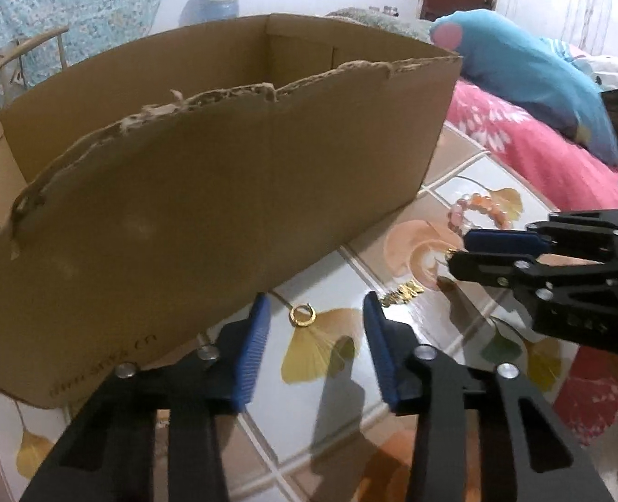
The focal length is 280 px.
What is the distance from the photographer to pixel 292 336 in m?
0.136

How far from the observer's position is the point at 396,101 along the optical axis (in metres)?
0.107

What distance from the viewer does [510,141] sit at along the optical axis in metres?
0.267

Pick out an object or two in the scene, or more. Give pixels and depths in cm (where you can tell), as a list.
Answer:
- tiled tablecloth (324, 421): 10.9 cm
- pink bead bracelet (477, 214)

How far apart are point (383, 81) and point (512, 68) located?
42.6 centimetres

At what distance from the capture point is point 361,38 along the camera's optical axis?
0.537 feet

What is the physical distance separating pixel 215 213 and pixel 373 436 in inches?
4.41

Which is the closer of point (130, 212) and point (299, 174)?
point (130, 212)

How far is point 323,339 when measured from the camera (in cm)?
13.5

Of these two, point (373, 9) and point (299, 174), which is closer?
point (299, 174)

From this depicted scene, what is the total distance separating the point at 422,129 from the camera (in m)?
0.141

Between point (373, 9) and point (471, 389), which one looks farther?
point (373, 9)

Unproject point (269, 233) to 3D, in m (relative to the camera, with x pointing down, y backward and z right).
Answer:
(-0.007, -0.114, -0.016)

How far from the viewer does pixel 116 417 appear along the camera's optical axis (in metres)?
0.050

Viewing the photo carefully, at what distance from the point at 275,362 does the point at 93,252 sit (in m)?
0.093

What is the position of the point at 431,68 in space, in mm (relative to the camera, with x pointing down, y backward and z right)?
(-87, -107, 59)

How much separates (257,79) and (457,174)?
22.9 centimetres

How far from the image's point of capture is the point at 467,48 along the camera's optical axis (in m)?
0.336
